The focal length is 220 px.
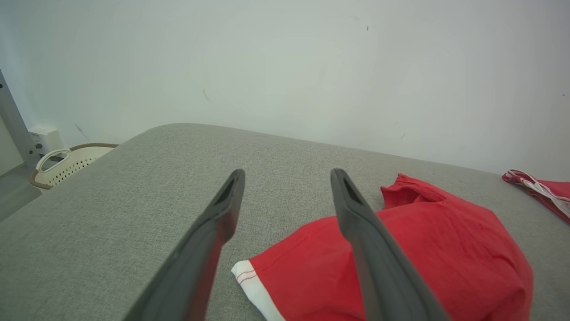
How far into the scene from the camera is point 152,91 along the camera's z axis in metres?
0.59

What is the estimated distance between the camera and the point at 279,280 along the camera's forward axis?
165mm

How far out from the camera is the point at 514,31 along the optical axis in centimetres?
45.7

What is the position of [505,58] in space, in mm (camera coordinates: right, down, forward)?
(522, -224, 482)

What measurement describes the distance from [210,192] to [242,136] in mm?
175

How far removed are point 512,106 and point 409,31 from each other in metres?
0.34

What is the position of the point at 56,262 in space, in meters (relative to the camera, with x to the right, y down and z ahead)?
(-0.202, 0.097, 0.180)

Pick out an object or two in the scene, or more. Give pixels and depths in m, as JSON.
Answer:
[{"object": "cream perforated basket", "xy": [67, 165], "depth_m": 0.652}]

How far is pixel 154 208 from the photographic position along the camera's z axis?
0.24 meters

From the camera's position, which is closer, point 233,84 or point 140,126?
point 233,84

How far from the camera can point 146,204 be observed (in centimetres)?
24.3

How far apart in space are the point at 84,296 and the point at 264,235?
0.15m

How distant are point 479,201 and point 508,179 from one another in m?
0.18

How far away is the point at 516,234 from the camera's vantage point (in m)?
0.27

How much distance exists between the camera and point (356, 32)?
0.49m

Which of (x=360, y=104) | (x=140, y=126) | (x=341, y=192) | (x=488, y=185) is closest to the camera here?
(x=341, y=192)

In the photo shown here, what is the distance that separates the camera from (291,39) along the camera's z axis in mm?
512

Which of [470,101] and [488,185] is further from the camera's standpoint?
[470,101]
